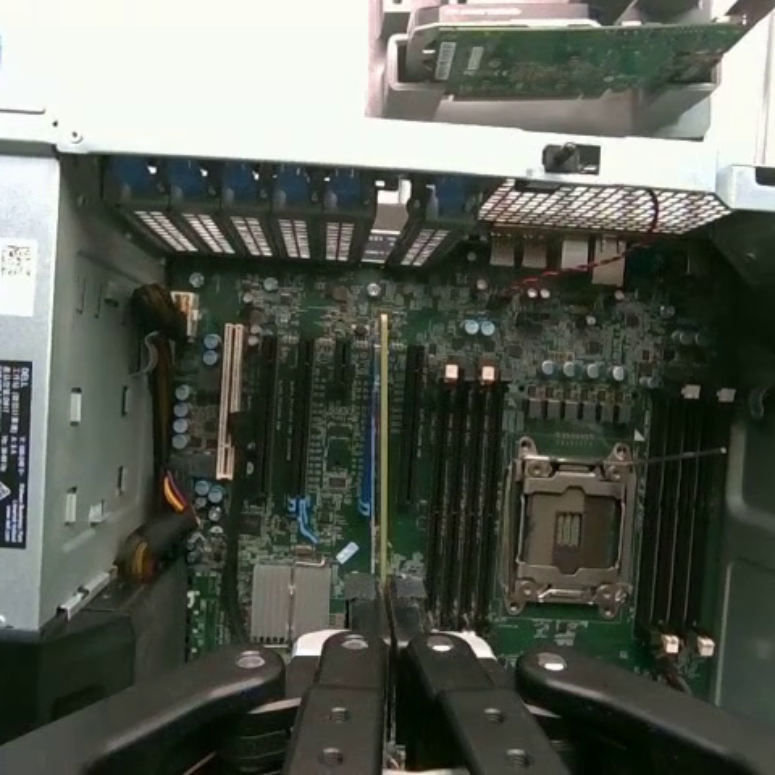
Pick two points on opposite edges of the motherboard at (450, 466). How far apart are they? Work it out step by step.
True size ≈ 31.6 cm
Edges: (172, 462), (722, 470)
Size in pixels = √((722 − 172)² + (470 − 462)²) = 550 px
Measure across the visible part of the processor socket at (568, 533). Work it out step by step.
True size ≈ 8.2 cm
Edges: (564, 603), (573, 459)
Size in pixels = √((573 − 564)² + (603 − 459)²) = 144 px
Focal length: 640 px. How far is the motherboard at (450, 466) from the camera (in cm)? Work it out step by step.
Depth = focal length × true size ÷ size in pixels = 640 × 31.6 ÷ 550 = 36.8 cm
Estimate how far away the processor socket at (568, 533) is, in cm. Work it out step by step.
Depth = focal length × true size ÷ size in pixels = 640 × 8.2 ÷ 144 = 36.4 cm
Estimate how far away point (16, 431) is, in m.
0.215
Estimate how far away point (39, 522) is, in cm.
21.6
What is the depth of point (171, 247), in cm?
33.5
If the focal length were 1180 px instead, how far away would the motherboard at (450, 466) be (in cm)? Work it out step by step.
Depth = focal length × true size ÷ size in pixels = 1180 × 31.6 ÷ 550 = 67.8 cm
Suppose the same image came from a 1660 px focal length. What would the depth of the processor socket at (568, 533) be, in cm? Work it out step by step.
Depth = focal length × true size ÷ size in pixels = 1660 × 8.2 ÷ 144 = 94.5 cm
